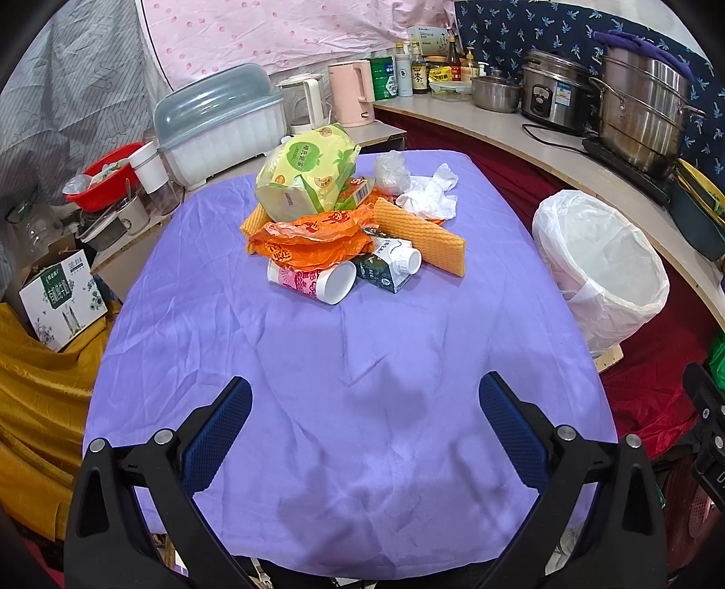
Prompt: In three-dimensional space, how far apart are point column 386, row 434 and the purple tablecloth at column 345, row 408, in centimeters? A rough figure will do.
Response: 4 centimeters.

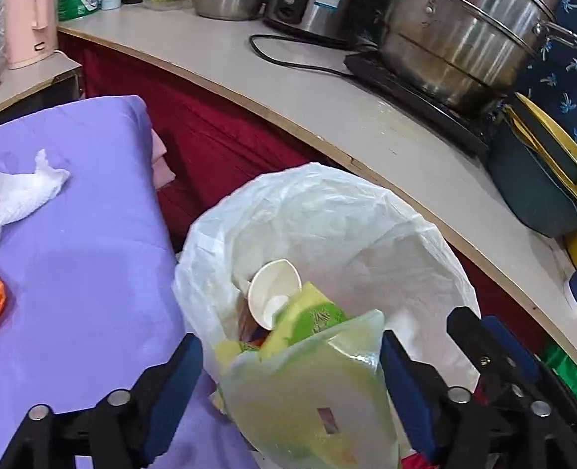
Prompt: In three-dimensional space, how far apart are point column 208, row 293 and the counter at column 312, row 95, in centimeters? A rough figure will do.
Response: 32 centimeters.

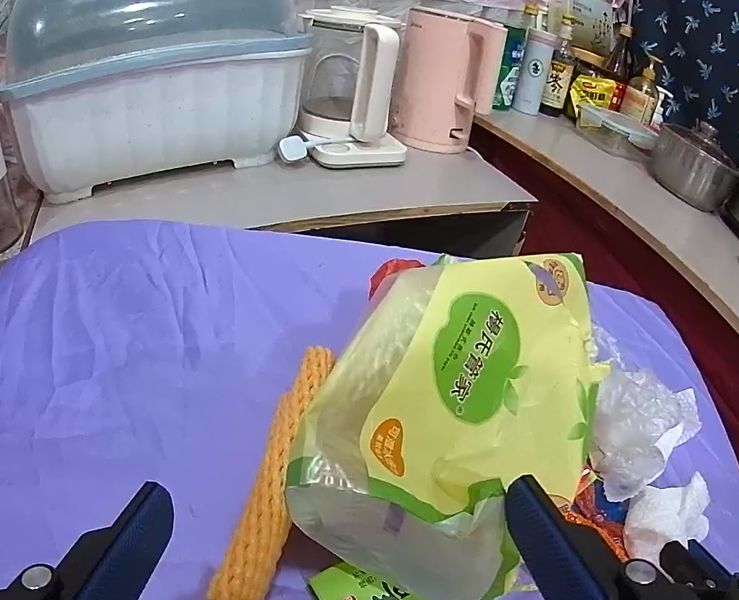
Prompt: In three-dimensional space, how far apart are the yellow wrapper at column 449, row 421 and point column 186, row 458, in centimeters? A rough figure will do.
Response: 16 centimeters.

